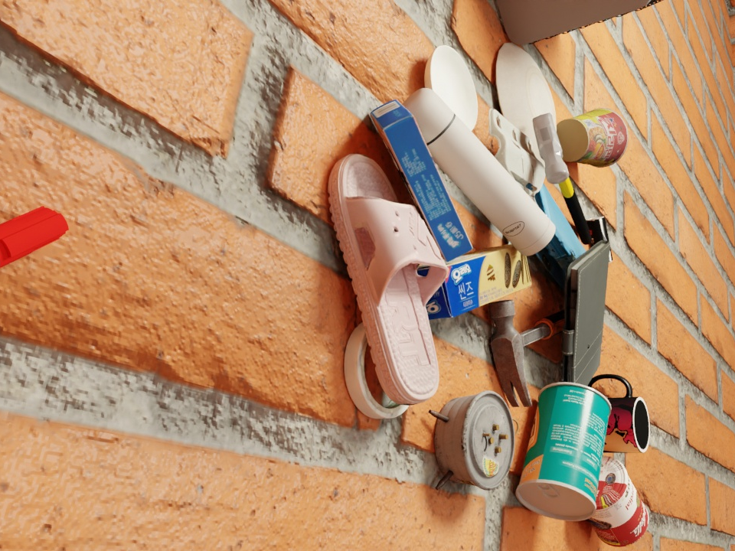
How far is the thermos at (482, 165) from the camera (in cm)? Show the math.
Edges: (409, 97), (544, 246)
Actual span parallel to the image plane: about 22.5 cm
Span in pixels = sqrt((544 - 409)^2 + (246 - 97)^2) = 201 px
Focal length: about 700 px
Distance = focal length * actual span / span in pixels = 700 * 22.5 / 201 = 78.4 cm
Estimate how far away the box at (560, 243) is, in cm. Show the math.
Edges: (544, 186), (562, 288)
Actual span parallel to the image plane: about 15.2 cm
Span in pixels = sqrt((562 - 544)^2 + (288 - 186)^2) = 104 px
Distance = focal length * actual span / span in pixels = 700 * 15.2 / 104 = 102.3 cm
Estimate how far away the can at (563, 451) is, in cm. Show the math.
Edges: (578, 383), (551, 517)
Actual span parallel to the image plane: about 17.7 cm
Span in pixels = sqrt((578 - 551)^2 + (517 - 383)^2) = 137 px
Distance = focal length * actual span / span in pixels = 700 * 17.7 / 137 = 90.4 cm
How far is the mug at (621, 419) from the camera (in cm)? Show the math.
Edges: (612, 374), (631, 452)
Actual span parallel to the image plane: about 12.2 cm
Span in pixels = sqrt((631 - 612)^2 + (452 - 374)^2) = 80 px
Distance = focal length * actual span / span in pixels = 700 * 12.2 / 80 = 106.8 cm
